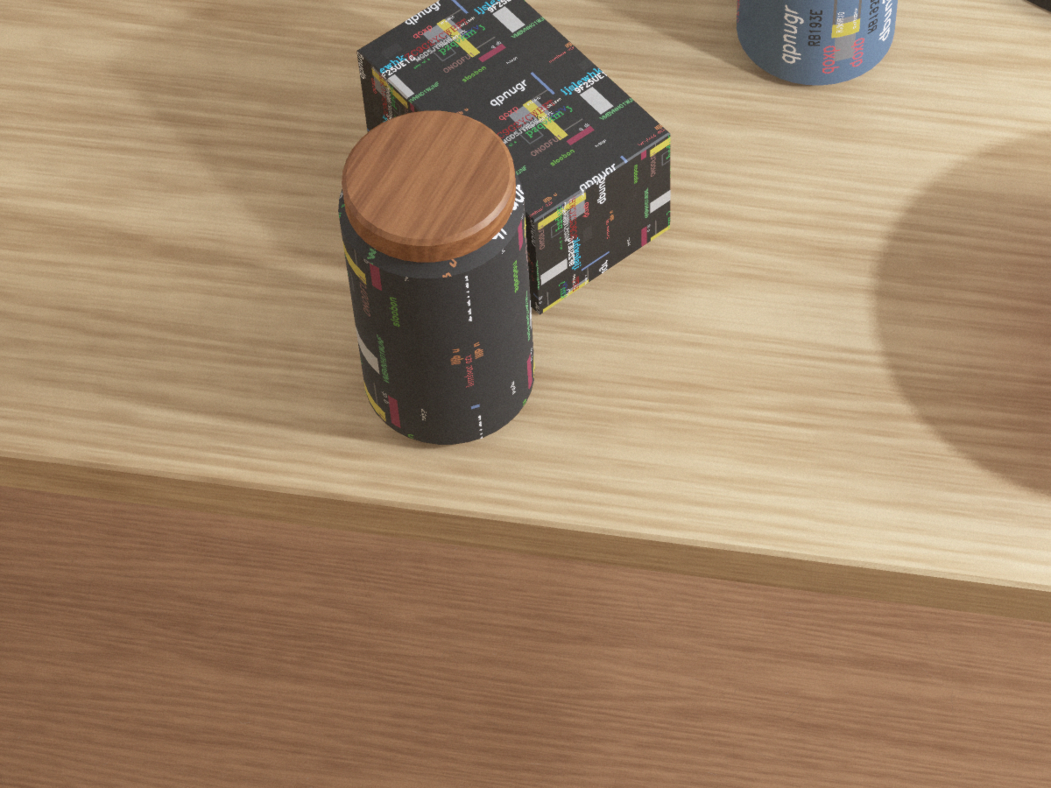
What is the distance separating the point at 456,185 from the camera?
3.809 ft

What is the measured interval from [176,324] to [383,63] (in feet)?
0.506

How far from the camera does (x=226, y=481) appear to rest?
49.71 inches

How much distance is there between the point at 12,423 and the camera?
4.213 feet

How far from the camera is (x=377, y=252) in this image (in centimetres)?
116.3

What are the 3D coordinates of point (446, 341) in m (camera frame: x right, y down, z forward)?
(-0.034, -0.022, 1.196)

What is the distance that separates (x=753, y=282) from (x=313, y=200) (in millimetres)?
215

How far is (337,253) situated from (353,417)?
0.309 feet

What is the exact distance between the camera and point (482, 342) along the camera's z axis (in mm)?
1205

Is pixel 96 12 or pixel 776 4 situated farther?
pixel 96 12

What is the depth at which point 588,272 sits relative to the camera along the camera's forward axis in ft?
4.295

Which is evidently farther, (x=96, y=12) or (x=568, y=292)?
(x=96, y=12)

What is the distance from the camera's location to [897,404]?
127.1cm

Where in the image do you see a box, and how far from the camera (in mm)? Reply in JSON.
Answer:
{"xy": [545, 123], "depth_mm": 1280}

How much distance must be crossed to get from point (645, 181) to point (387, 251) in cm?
17.7

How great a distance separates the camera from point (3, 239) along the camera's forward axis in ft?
4.411

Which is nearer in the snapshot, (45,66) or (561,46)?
(561,46)

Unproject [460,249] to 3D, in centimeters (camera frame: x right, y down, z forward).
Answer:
(-2.7, -5.9, 115.2)
